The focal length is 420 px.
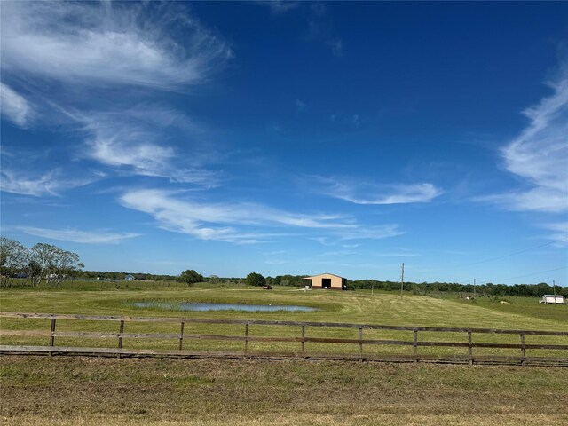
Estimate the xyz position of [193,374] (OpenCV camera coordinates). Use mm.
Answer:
(-3053, 5459, 14320)

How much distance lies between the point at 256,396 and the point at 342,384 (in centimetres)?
316

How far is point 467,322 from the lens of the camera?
37219 millimetres

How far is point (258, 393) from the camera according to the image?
13.1 metres

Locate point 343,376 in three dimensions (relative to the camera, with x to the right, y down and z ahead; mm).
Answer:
(2114, 5779, 14914)

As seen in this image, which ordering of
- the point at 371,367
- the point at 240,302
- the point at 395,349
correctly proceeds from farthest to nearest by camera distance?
the point at 240,302
the point at 395,349
the point at 371,367

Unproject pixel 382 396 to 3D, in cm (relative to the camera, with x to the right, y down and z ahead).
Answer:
(315, 583, 1345)

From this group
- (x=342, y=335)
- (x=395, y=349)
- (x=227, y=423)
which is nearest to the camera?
(x=227, y=423)

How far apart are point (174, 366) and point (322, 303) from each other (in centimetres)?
5122

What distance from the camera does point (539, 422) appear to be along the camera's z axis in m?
11.1

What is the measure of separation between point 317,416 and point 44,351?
34.4 feet

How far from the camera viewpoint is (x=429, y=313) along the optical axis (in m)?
48.7

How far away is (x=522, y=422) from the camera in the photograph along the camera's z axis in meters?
11.1

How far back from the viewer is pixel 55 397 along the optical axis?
12.1 m

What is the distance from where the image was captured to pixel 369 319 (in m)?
37.5

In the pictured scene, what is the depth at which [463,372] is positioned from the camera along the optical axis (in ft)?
52.3

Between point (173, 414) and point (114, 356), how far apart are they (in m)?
5.69

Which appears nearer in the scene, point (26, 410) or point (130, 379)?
point (26, 410)

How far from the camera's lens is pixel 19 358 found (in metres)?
14.8

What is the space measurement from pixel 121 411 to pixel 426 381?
10.1 m

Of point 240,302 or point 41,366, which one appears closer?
point 41,366

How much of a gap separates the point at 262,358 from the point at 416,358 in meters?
6.12

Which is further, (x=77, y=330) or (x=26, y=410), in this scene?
(x=77, y=330)
